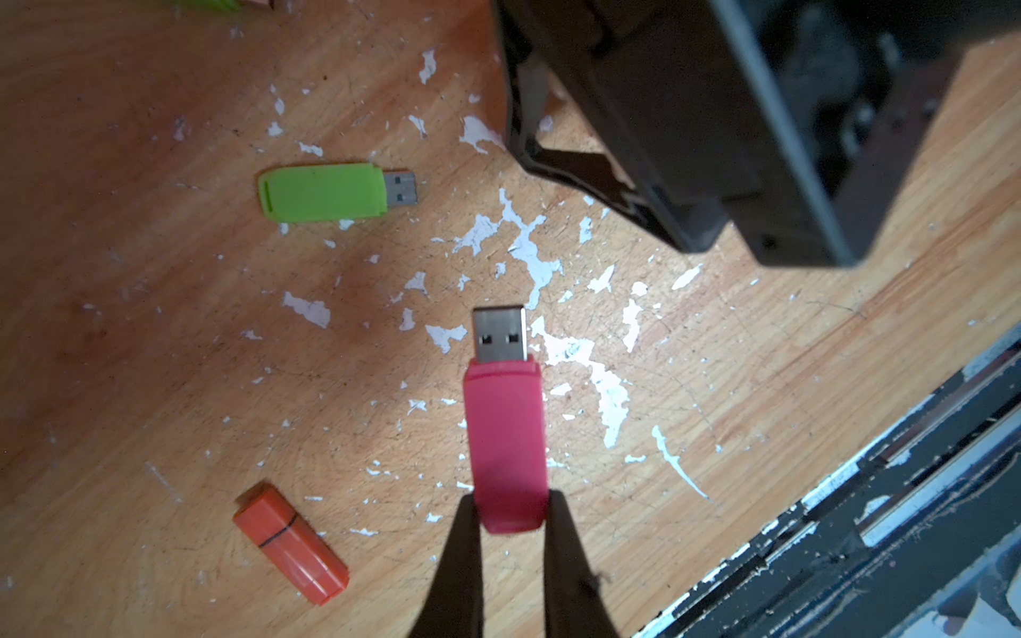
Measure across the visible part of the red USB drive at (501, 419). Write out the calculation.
Actual size ≈ 1.7 cm
Endpoints: (467, 422), (543, 417)
Apparent size = √((543 − 467)² + (422 − 417)²) = 76 px
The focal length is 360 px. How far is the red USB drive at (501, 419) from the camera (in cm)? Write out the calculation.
Distance = focal length × actual size / apparent size = 360 × 1.7 / 76 = 8.1 cm
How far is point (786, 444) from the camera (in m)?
0.187
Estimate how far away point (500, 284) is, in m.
0.153
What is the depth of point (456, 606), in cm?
6.1
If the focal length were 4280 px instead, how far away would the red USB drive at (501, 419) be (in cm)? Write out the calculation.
Distance = focal length × actual size / apparent size = 4280 × 1.7 / 76 = 95.7 cm
